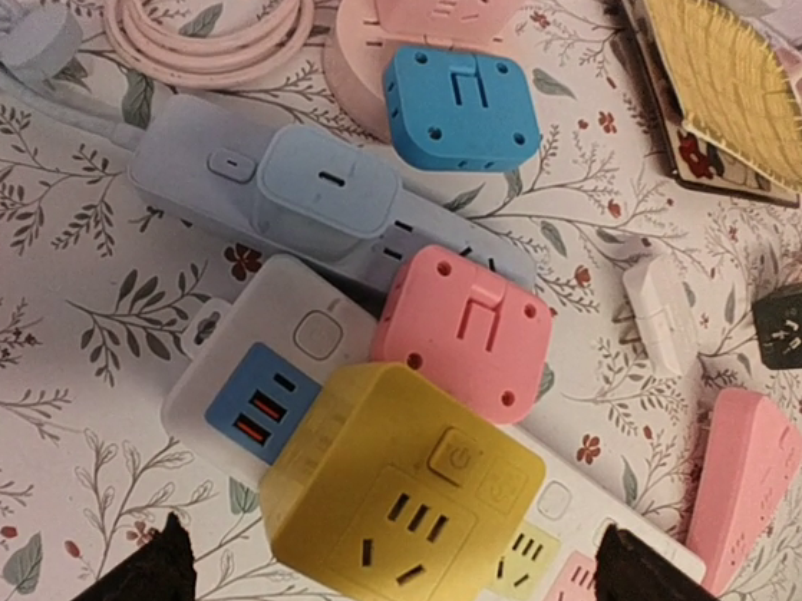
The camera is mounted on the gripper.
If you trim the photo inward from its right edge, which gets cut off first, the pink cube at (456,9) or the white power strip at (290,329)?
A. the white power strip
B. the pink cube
B
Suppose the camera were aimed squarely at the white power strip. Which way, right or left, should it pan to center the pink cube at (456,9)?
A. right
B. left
A
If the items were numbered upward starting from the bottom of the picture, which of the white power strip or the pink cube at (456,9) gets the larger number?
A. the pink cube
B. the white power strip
A
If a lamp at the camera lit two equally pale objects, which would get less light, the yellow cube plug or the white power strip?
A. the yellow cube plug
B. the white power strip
B
